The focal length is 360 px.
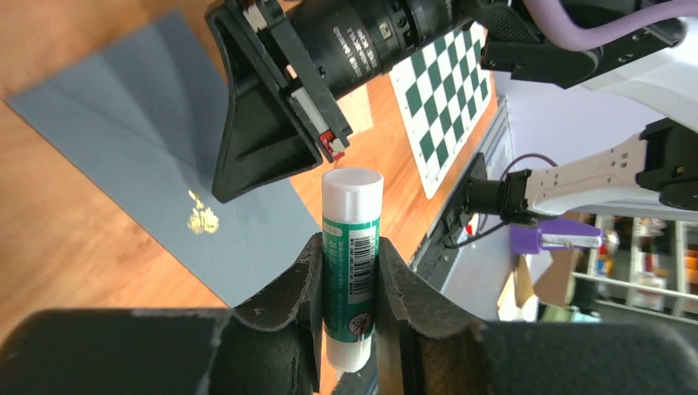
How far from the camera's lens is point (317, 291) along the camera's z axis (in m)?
0.100

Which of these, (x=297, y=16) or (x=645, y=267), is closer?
(x=297, y=16)

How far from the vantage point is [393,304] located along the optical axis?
8.2 cm

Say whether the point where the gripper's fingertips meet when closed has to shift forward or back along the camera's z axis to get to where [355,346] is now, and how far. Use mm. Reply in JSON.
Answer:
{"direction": "back", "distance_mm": 22}

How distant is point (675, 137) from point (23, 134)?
0.481 meters

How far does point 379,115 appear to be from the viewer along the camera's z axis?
0.423 meters

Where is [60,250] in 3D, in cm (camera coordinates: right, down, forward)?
(-16.1, 2.7, 19.2)

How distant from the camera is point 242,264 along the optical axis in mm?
286

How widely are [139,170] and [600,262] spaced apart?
5.049 meters

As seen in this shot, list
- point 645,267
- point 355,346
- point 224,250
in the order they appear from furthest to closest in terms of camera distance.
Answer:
1. point 645,267
2. point 224,250
3. point 355,346

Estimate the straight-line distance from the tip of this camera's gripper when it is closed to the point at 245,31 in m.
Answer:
0.115

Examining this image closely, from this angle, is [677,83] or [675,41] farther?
[677,83]

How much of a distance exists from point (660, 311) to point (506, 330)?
5.097 meters

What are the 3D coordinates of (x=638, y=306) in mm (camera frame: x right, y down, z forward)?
(3141, 1171, 3902)

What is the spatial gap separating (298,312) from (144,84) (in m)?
0.209

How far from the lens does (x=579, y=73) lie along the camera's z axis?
18.2 centimetres

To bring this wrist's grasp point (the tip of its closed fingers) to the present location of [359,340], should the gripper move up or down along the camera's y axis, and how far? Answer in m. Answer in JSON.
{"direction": "down", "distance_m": 0.032}

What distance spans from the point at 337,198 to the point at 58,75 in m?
0.182

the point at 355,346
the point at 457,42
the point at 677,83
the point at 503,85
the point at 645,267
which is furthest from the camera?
the point at 645,267

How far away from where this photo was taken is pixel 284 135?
0.219m

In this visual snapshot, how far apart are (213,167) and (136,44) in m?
0.089

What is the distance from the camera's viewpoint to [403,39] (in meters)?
0.193

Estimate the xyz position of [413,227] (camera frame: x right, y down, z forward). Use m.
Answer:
(0.084, 0.038, 0.511)

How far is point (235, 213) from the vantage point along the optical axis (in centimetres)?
27.7

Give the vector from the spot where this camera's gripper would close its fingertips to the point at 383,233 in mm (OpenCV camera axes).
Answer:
(36, 23, 299)

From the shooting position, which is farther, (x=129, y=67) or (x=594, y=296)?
(x=594, y=296)

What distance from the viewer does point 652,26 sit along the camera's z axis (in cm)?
16.4
